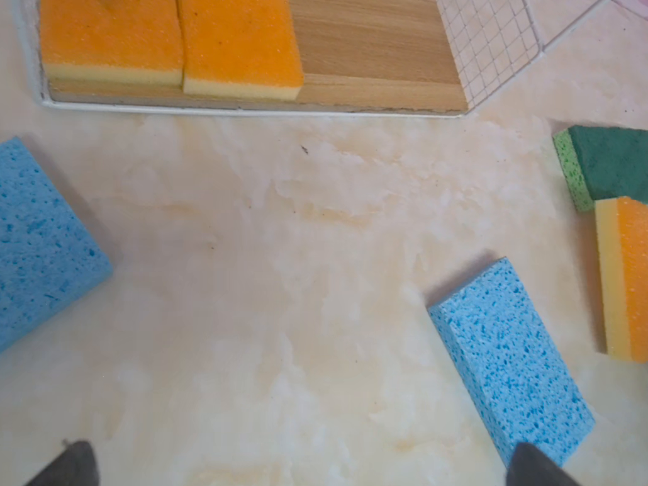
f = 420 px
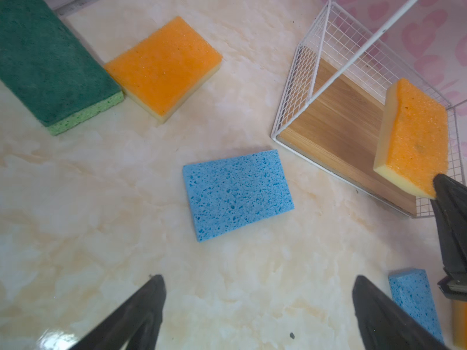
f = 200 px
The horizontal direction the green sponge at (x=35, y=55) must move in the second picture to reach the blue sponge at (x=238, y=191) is right.
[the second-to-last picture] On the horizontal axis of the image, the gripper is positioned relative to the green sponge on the left.
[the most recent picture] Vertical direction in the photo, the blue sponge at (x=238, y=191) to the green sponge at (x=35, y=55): up.
